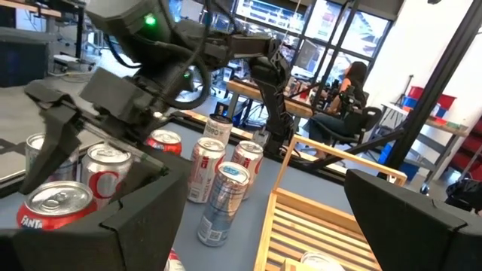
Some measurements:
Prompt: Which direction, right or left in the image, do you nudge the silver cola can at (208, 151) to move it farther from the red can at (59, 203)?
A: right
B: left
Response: A: right

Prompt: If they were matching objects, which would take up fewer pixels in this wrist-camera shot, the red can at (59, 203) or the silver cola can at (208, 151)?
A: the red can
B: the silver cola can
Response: B: the silver cola can

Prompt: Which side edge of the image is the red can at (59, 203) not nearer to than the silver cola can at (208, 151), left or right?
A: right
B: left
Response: A: right

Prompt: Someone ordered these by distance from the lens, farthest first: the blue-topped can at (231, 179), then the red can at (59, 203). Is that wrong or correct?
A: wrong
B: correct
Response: B: correct

